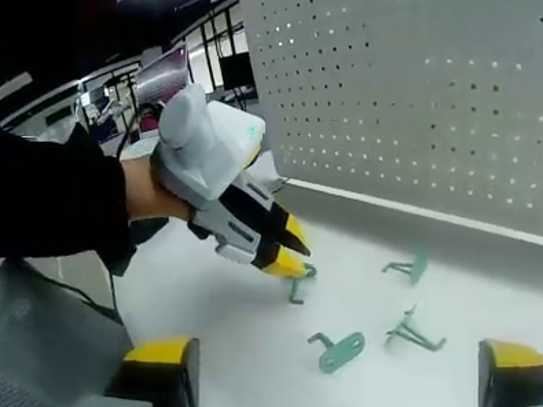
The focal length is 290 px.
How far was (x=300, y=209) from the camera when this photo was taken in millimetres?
463

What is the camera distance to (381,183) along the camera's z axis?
392 mm

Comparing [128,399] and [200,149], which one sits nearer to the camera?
[128,399]

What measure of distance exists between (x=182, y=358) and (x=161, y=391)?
21 millimetres

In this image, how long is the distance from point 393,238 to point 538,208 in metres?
0.184

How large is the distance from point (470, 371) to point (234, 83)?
291.0 centimetres

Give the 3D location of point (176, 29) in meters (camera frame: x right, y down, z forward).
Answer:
(-0.270, -0.443, 0.634)

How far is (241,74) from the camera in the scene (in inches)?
105.14

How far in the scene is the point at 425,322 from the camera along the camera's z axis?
0.218 m

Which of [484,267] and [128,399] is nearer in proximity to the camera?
[128,399]

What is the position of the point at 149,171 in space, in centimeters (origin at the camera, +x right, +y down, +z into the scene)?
(-10.4, -2.7, 22.9)

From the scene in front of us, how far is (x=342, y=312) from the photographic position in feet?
0.859

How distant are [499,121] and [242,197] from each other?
0.276 meters

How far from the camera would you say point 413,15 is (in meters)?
0.241

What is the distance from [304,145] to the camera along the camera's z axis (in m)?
0.480

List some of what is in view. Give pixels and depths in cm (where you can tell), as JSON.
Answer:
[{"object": "grey mesh chair", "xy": [15, 378]}, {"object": "plate", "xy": [338, 351], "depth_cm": 21.0}, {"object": "tall white perforated panel", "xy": [496, 76], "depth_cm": 20.4}]

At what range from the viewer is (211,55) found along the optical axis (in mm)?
4932

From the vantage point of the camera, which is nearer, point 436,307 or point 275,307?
point 436,307
